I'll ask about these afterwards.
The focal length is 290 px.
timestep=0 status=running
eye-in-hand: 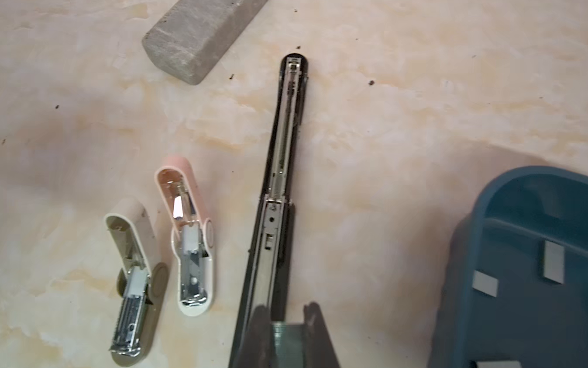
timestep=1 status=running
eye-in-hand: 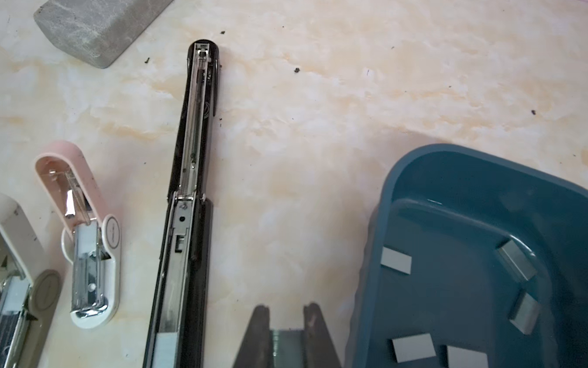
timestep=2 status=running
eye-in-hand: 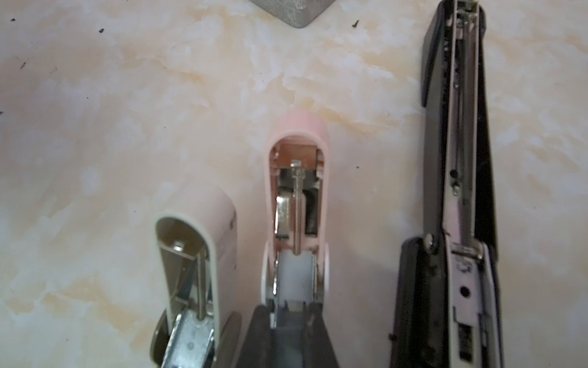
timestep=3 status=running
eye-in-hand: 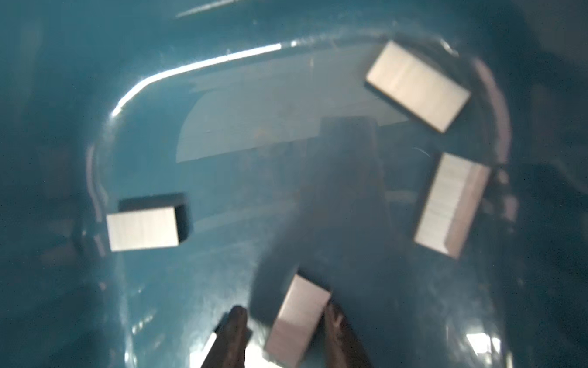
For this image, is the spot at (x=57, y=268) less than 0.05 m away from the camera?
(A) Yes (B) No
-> B
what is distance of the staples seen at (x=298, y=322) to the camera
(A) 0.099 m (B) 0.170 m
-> A
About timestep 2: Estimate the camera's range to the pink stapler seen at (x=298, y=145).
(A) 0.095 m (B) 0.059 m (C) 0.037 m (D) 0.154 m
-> A
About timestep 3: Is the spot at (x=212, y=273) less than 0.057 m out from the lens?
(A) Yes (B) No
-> B
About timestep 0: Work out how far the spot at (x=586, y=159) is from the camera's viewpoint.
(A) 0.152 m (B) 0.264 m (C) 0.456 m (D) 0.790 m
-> B
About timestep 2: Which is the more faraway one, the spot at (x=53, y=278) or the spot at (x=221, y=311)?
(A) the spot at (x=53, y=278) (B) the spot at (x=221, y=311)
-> A
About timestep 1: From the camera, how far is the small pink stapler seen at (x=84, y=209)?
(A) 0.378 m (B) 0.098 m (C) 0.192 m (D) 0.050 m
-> C
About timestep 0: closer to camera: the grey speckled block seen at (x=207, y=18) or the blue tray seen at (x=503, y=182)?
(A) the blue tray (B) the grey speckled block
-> A
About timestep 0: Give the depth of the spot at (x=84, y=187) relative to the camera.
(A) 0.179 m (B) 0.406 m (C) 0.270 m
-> C
